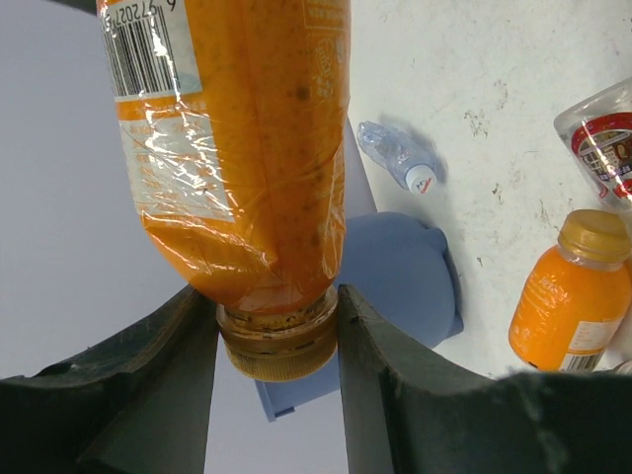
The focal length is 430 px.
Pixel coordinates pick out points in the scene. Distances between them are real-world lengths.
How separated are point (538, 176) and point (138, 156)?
0.343 metres

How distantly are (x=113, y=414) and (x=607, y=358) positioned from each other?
38.2cm

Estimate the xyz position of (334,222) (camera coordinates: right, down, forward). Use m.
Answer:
(0.005, -0.004, 0.111)

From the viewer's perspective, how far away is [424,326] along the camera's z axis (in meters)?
0.530

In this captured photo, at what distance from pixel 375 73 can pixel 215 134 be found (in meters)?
0.564

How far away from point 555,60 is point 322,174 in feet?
0.945

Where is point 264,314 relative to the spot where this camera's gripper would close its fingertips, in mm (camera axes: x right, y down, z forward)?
(0, 2, -34)

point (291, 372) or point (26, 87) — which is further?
point (26, 87)

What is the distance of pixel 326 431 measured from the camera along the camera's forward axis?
722mm

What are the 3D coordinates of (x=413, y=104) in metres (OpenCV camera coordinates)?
(0.117, -0.161, 0.527)

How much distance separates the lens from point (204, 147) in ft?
0.305

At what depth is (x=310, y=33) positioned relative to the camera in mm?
89

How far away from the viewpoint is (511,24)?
339mm

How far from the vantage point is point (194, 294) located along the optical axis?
12.1 cm

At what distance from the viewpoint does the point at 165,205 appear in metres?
0.103

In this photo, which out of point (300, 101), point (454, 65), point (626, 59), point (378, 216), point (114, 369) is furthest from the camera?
point (378, 216)

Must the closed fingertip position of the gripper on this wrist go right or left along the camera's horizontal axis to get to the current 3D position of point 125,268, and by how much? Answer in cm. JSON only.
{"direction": "left", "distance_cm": 29.6}

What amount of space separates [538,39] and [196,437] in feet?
1.135

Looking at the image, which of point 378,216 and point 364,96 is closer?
point 378,216

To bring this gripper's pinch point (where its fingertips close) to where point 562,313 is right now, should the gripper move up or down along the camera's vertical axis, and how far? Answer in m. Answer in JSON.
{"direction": "down", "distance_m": 0.033}

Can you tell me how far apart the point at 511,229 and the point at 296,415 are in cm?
48.2

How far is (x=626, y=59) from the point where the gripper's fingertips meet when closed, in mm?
259

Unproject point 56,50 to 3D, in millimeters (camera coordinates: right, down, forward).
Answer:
(-429, -308, 679)

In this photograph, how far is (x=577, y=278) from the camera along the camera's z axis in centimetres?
28.9

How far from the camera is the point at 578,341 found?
0.301 m

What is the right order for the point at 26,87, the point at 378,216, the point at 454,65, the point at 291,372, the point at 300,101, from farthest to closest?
the point at 26,87, the point at 378,216, the point at 454,65, the point at 291,372, the point at 300,101

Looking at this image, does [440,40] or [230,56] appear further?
[440,40]
